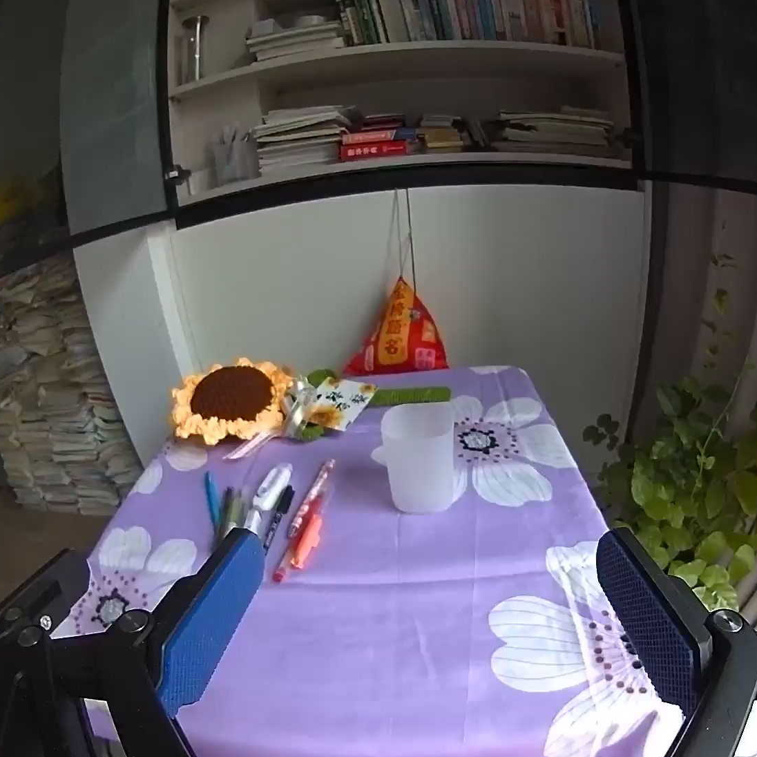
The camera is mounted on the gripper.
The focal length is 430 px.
What's the span of the cup @ column 425, row 470 along its longest direction? (in millimetres) Leave out the unit. 112
How far should the jaws open to grab the cup @ column 425, row 470? (in millimetres) Leave out the unit. 67
Which of the two, the cup @ column 425, row 470 or the crocheted sunflower @ column 229, row 401, is further from the camera? crocheted sunflower
Please tell me the depth of the leafy plant @ column 697, row 494 as seen from the camera. (in millimetres) Leave out the unit. 585
